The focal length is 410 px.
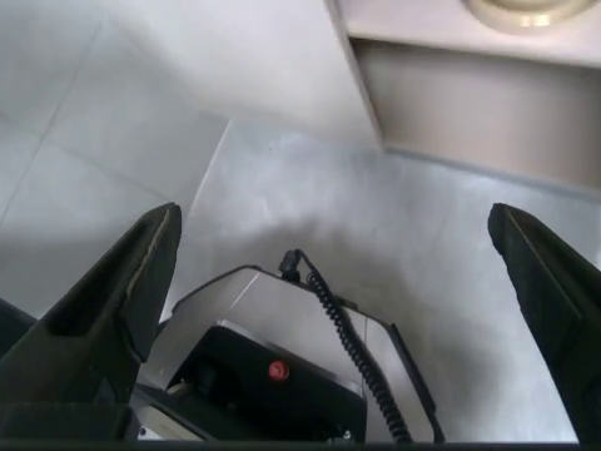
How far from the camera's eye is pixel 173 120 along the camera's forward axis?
2.818 ft

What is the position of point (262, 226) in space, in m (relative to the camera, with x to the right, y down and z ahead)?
(-0.085, 0.002, 0.913)

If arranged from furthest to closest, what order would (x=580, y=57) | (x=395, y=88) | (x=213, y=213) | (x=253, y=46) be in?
(x=213, y=213) > (x=395, y=88) > (x=253, y=46) > (x=580, y=57)

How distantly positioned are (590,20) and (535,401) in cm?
56.2

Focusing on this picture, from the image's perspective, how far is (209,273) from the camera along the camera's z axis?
93.5cm

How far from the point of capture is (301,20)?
455mm

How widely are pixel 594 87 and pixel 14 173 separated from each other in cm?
89.2

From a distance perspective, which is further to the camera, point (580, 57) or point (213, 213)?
point (213, 213)

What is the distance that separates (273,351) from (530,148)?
493 millimetres

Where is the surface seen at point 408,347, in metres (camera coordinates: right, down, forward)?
(0.198, 0.223, 0.745)

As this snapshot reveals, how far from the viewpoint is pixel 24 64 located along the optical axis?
59.6 centimetres

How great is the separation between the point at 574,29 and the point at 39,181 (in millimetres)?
752

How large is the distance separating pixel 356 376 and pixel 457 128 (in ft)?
1.403

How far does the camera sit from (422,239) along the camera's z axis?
78.2cm

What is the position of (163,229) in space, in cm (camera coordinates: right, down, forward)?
(-3.4, 0.1, 10.2)

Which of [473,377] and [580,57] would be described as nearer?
[580,57]

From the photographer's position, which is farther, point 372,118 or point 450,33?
point 372,118

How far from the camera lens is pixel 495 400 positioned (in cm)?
67.4

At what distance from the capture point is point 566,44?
1.218ft

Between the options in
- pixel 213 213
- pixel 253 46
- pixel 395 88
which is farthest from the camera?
pixel 213 213

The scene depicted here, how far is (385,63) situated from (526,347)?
55.1 centimetres

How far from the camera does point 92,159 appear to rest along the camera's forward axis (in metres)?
0.737

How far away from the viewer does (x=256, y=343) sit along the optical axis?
0.586 m
